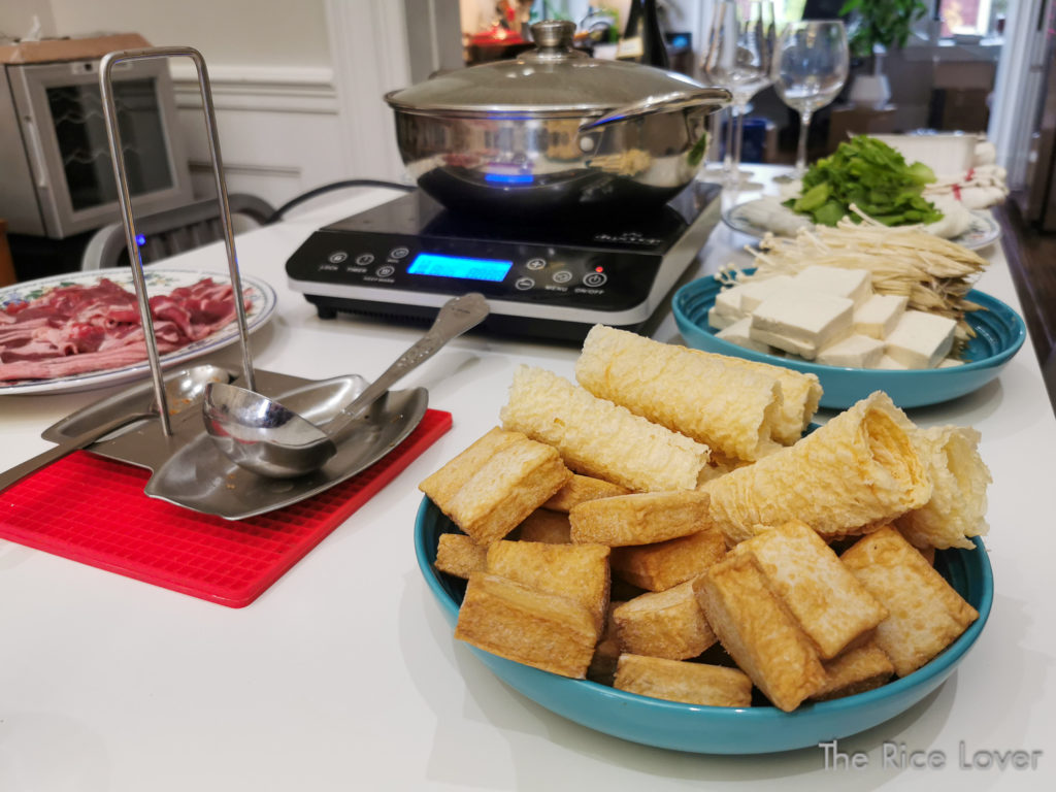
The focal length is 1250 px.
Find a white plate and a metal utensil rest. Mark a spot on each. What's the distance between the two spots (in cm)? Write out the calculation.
White plate: pixel (965, 239), depth: about 119.3 cm
Metal utensil rest: pixel (131, 221), depth: about 76.2 cm
Offset across the image: about 66.1 cm
Depth offset = 119.3 - 76.2 = 43.1 cm
Distance = sqrt(offset across the image^2 + depth offset^2) = sqrt(66.1^2 + 43.1^2) = 78.9 cm
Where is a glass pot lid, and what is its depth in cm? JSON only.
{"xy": [540, 84], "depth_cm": 99.3}
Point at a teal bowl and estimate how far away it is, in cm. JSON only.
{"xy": [714, 718], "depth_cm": 57.8}
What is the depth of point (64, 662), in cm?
67.9
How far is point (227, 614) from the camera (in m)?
0.707
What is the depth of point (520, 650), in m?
0.600
